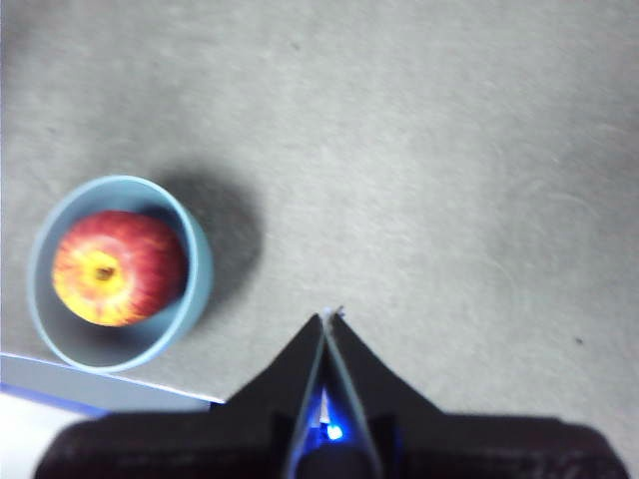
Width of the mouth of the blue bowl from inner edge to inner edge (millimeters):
109 mm
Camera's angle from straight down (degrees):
18°
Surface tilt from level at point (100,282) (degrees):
16°
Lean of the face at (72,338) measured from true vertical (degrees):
17°
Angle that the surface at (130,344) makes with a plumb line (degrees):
29°
